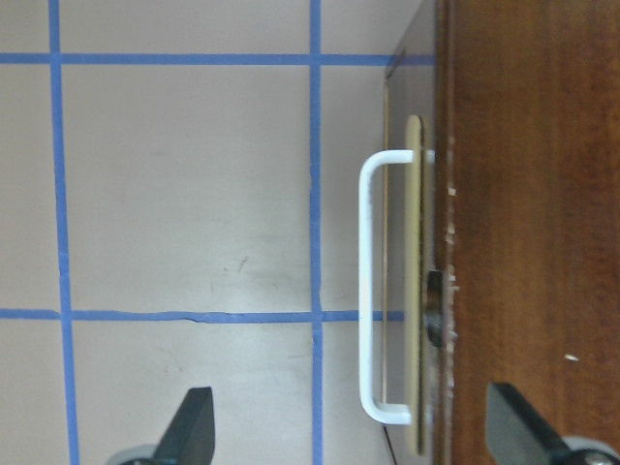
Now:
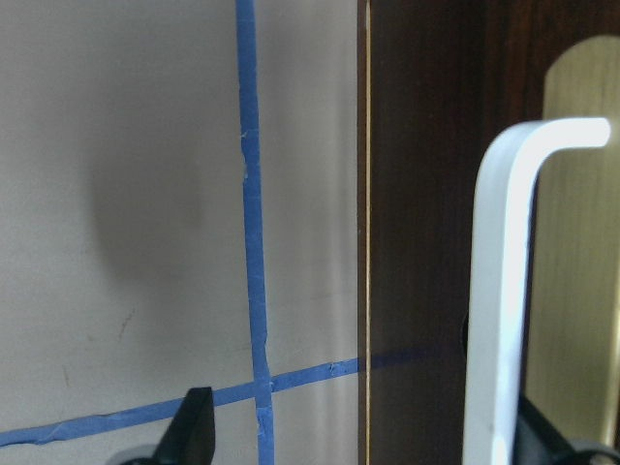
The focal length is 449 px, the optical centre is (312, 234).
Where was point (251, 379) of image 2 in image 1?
[310, 310]
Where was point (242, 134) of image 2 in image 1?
[311, 163]
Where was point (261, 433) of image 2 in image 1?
[314, 347]
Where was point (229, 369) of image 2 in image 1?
[296, 301]
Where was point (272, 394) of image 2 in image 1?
[322, 323]
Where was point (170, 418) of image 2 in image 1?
[261, 324]
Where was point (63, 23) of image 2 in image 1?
[225, 110]
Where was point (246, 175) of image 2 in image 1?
[312, 187]
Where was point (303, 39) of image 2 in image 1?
[349, 109]
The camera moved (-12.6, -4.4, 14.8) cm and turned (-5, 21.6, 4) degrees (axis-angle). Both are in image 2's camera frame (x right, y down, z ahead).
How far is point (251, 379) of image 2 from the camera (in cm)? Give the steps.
Same point in image 1: (310, 310)
Lens distortion: small
Without the rotation = (310, 310) rotated by (5, -21.6, -4) degrees = (138, 280)
Parallax in x = 138 - 251 = -113 px
Pixels from centre = 138 - 312 = -174 px
Depth = (focal length * move right - pixels from centre * move ahead) / parallax = (449 * (-12.6) - (-174) * 14.8) / (-113) = (-5657.4 - (-2575.2)) / (-113) = -3082.2 / (-113) = 27.3 cm
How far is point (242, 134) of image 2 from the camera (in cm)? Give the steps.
Same point in image 1: (311, 163)
Lens distortion: small
Without the rotation = (311, 163) rotated by (5, -21.6, -4) degrees = (124, 121)
Parallax in x = 124 - 242 = -118 px
Pixels from centre = 124 - 312 = -188 px
Depth = (focal length * move right - pixels from centre * move ahead) / parallax = (449 * (-12.6) - (-188) * 14.8) / (-118) = (-5657.4 - (-2782.4)) / (-118) = -2875 / (-118) = 24.4 cm
